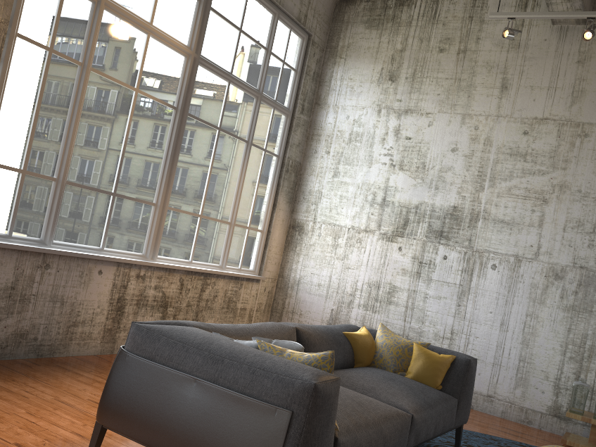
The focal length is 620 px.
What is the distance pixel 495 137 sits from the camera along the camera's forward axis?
7.60 meters

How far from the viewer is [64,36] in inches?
211

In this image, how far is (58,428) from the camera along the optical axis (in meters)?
3.87

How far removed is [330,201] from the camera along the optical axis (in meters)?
8.57

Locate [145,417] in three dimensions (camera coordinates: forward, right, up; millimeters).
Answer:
(3179, -781, -990)

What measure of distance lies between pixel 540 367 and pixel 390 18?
16.1 ft

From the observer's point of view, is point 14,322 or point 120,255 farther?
point 120,255

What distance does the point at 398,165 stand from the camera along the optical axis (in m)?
8.16

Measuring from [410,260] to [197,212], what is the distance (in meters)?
2.74

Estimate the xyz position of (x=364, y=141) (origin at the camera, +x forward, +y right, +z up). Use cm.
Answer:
(844, 90, 110)

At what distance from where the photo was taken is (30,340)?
543cm

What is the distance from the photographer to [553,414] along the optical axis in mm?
6827

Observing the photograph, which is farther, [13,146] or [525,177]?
[525,177]

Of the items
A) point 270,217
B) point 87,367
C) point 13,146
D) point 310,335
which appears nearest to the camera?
point 310,335

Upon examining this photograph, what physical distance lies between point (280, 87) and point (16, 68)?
12.6 ft

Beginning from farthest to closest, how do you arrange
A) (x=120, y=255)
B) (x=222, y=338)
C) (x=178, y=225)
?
(x=178, y=225), (x=120, y=255), (x=222, y=338)

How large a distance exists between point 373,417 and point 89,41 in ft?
13.3

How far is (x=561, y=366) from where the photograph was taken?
6857mm

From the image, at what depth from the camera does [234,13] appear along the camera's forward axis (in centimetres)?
724

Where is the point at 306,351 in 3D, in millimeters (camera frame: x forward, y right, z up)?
(4533, 62, -936)

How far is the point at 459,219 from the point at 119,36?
4397mm

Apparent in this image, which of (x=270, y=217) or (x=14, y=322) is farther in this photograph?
(x=270, y=217)

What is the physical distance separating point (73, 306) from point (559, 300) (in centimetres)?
517
